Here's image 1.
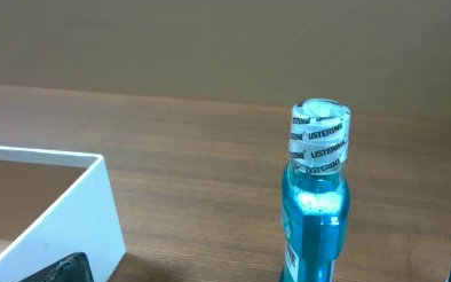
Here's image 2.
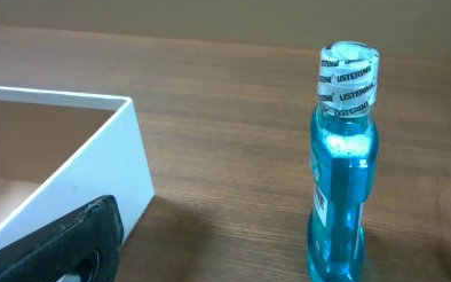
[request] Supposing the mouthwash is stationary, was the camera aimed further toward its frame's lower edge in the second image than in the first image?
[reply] Yes.
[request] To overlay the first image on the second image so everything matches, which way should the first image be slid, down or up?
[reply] Up.
